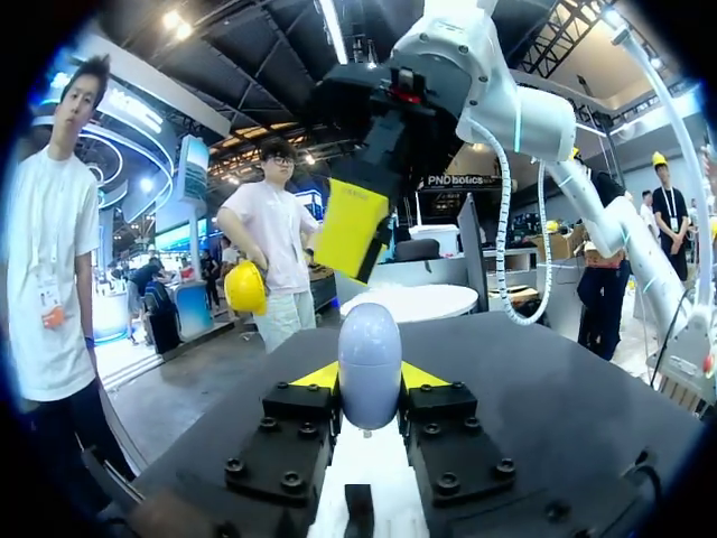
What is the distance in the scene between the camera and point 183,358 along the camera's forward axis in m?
1.926

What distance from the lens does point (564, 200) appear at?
3.670 metres

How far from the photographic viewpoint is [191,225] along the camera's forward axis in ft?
9.181

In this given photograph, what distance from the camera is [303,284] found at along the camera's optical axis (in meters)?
1.058

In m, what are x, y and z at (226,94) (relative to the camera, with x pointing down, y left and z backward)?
(-3.772, 2.990, -3.171)

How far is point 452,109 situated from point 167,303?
3099mm

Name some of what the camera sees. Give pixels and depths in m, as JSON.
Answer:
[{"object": "case", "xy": [369, 359], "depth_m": 0.082}]

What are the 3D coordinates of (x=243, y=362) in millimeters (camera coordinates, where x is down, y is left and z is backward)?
(849, 1209, -1929)

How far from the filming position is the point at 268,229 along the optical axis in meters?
0.943

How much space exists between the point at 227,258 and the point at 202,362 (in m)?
2.109

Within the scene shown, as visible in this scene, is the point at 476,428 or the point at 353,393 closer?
the point at 476,428

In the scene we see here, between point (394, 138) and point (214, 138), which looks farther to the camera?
point (214, 138)

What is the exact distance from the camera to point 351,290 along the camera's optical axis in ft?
4.474

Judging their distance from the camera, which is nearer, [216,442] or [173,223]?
[216,442]

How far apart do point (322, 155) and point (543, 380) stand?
20.609ft

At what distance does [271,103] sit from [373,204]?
219.09 inches

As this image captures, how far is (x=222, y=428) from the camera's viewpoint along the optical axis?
8.83 inches

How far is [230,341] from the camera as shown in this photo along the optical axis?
2.578 meters
